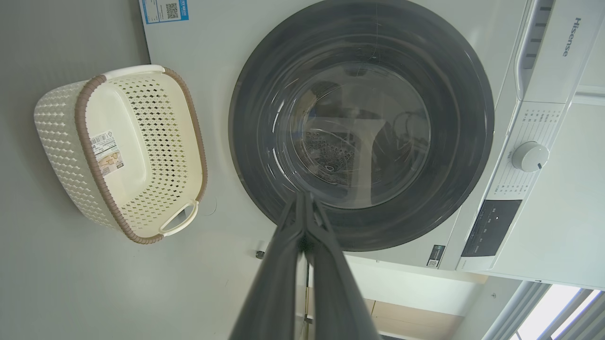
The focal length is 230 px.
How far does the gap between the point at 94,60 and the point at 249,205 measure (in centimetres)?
42.6

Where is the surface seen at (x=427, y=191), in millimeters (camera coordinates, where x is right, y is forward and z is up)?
(239, 433, -52)

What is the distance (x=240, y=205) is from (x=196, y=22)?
40.0 centimetres

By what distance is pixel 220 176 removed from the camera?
54.7cm

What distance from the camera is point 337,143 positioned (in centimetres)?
49.9

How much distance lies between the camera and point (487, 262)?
1.544ft

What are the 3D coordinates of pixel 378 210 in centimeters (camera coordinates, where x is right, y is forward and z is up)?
(16.7, 49.8, -10.1)

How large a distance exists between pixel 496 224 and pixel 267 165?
0.471m

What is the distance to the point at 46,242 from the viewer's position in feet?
1.204

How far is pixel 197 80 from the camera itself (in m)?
0.474

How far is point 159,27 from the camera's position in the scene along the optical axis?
0.449m

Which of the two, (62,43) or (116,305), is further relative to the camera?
(116,305)

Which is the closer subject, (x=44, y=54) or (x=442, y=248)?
(x=44, y=54)

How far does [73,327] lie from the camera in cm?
41.1

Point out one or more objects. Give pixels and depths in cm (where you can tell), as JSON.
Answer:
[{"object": "knob", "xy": [530, 156]}, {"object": "door", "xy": [463, 156], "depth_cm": 39.1}]

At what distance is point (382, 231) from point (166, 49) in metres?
0.584

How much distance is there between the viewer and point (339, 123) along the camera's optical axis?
482 mm
